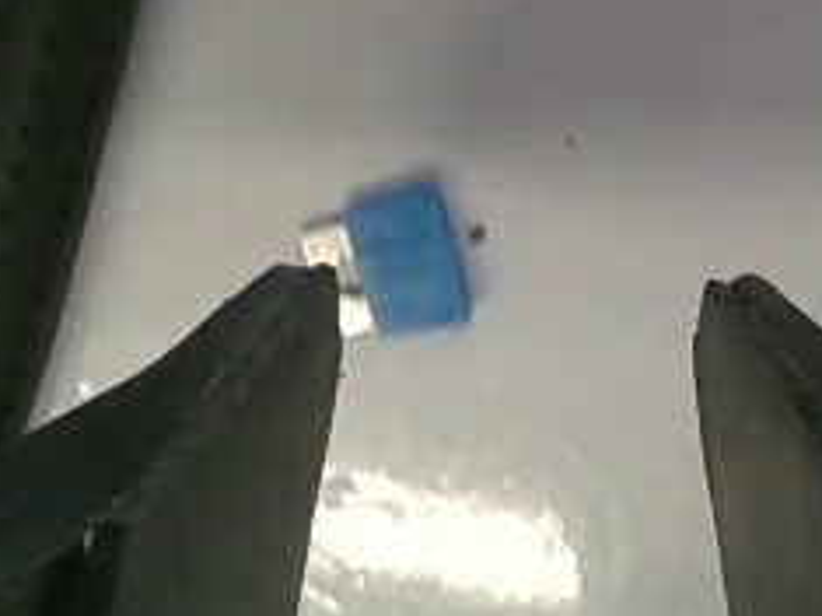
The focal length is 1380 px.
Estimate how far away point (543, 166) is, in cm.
17.5
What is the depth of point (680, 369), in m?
0.18
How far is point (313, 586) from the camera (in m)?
0.19
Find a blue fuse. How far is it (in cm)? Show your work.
Pixel: (397, 246)
Opposite edges: (367, 191), (402, 330)
Size in the image = sqrt((402 - 367)^2 + (330 - 191)^2) = 143 px
True size: about 1.9 cm
Distance from the camera = focal length * true size / size in the image = 1380 * 1.9 / 143 = 18.3 cm
